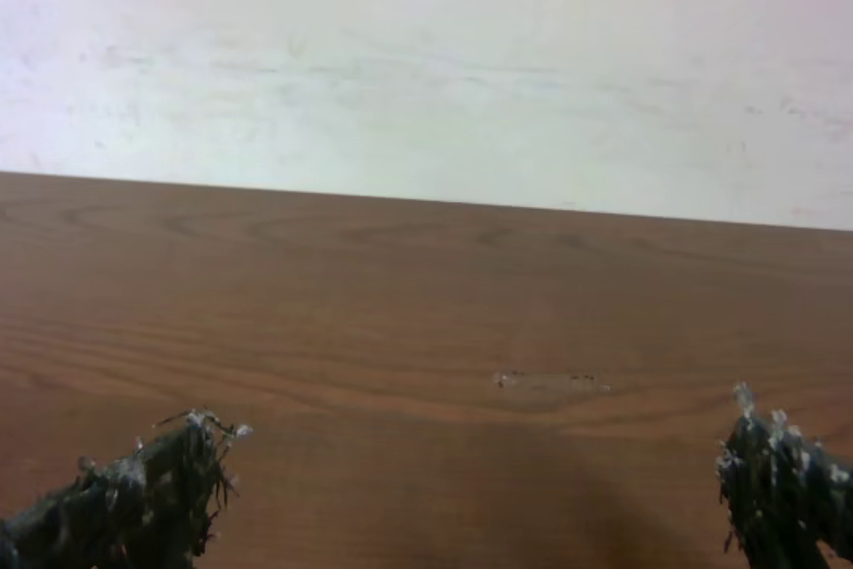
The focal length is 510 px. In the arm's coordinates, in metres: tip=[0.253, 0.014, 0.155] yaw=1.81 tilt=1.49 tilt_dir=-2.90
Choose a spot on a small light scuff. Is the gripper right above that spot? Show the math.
Small light scuff: at (548, 381)
Where the gripper would land: below the picture
Offset right in the picture ≈ 0.068 m
Offset up in the picture ≈ 0.215 m
Picture right, in the arm's axes = (cos(yaw), sin(yaw)) = (cos(1.81), sin(1.81)) = (-0.237, 0.972)
Picture up, in the arm's axes = (-sin(yaw), cos(yaw)) = (-0.972, -0.237)
Move = offset right * picture right + offset up * picture up = 0.068 * (-0.237, 0.972) + 0.215 * (-0.972, -0.237) = (-0.225, 0.015) m
New position = tip + move = (0.253, 0.014) + (-0.225, 0.015) = (0.028, 0.029) m
Length of the move = sqrt((-0.225)^2 + 0.015^2) = 0.225 m
Lined up (within 0.02 m)? 0.225 >= 0.02, so no
